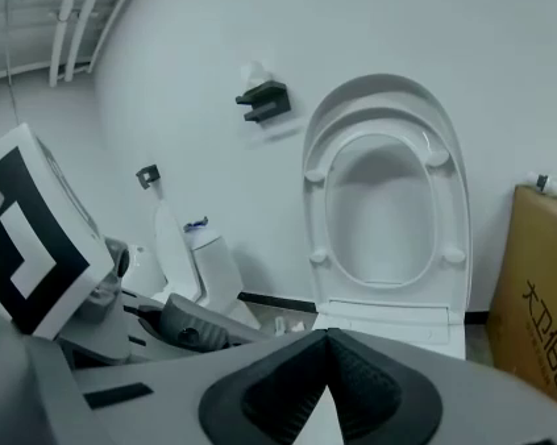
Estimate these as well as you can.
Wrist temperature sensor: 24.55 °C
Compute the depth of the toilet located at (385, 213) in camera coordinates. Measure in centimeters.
41.1cm
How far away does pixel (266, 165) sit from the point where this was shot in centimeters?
85.4cm
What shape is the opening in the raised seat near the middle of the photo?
Oval
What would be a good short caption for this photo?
Gripper facing an open white toilet
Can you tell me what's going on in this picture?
A wide-angle view from a gripper shows a white toilet with its lid and seat raised against a pale wall, with another toilet to the left and a cardboard box on the right.
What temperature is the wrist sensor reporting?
The wrist sensor reports 24.55 °C.
